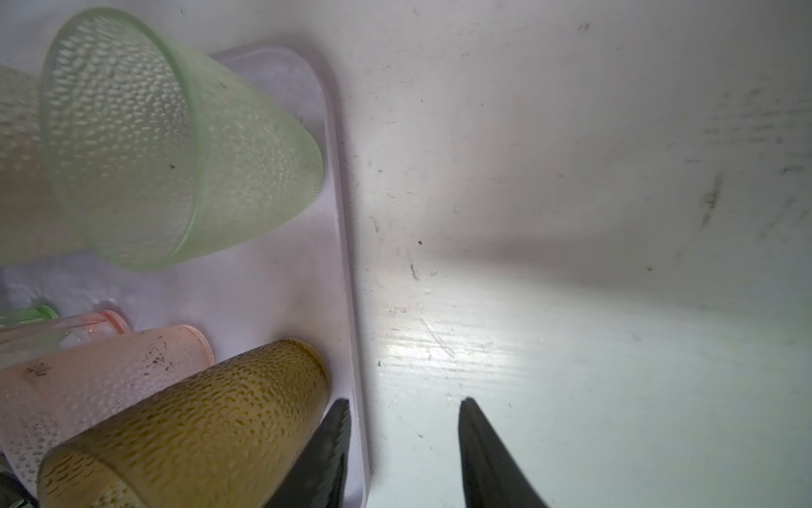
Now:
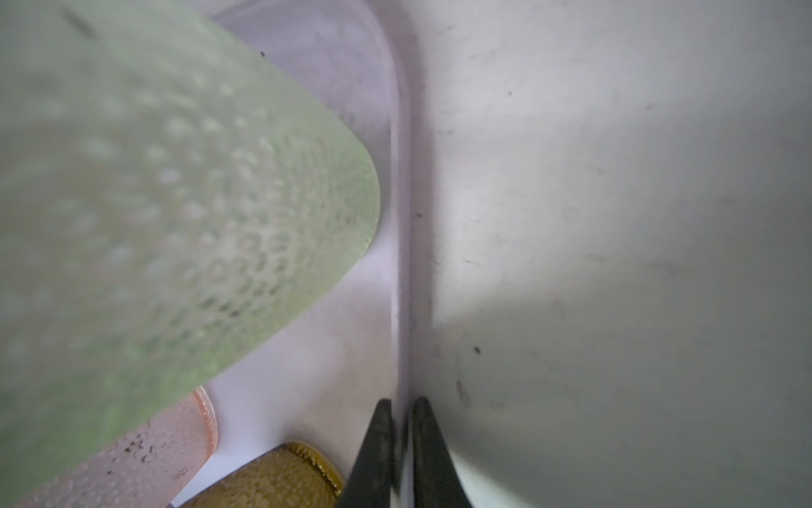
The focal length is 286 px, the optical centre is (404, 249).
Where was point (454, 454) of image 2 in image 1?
[419, 311]
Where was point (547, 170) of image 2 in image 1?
[450, 135]
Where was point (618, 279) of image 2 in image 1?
[487, 185]
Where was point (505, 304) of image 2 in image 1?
[438, 211]
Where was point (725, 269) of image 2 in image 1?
[526, 172]
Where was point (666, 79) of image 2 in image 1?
[493, 89]
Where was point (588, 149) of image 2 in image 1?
[466, 123]
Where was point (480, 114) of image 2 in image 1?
[415, 108]
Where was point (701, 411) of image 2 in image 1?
[527, 242]
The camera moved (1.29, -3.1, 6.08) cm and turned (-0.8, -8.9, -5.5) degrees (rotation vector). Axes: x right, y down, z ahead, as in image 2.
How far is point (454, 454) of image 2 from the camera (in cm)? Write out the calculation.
In image 1: (419, 311)
Lens distortion: small, but non-square pixels can throw off triangulation
Estimated depth ≈ 9.3 cm
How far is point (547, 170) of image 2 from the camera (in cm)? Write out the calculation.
In image 1: (450, 135)
Lens distortion: small
With the camera's turn undone = (450, 135) rotated by (0.8, 8.9, 5.5) degrees = (509, 133)
Shift in x = 509 − 547 = -38 px
Pixels from centre = 509 − 404 = 105 px
Depth = (focal length × move right − pixels from centre × move ahead) / shift = (286 × 1.29 − 105 × 6.08) / (-38) = (368.94 − 638.4) / (-38) = -269.46 / (-38) = 7.1 cm
